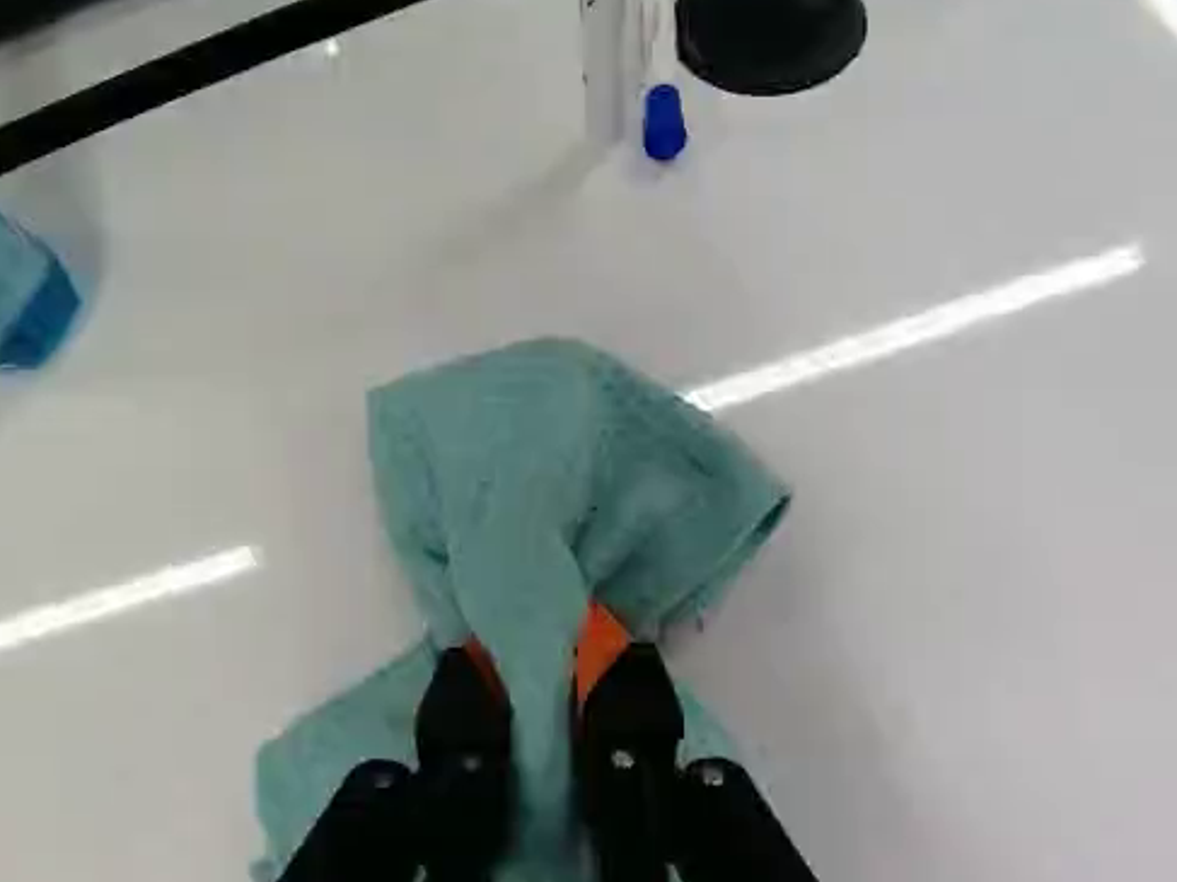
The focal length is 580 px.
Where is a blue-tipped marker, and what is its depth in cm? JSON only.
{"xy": [663, 124], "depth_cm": 24.7}
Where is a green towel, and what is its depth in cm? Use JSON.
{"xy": [544, 472], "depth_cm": 14.2}
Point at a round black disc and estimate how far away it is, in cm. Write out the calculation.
Location: (774, 27)
Endpoints: (675, 25), (866, 25)
Apparent span = 866 - 675 = 191 px
True span ~ 8.7 cm
Distance from the camera = focal length * true span / apparent span = 580 * 8.7 / 191 = 26.4 cm
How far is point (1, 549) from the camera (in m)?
0.25
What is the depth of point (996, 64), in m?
0.25
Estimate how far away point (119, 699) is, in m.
0.23
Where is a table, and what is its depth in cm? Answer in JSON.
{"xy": [64, 873], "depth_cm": 21.1}
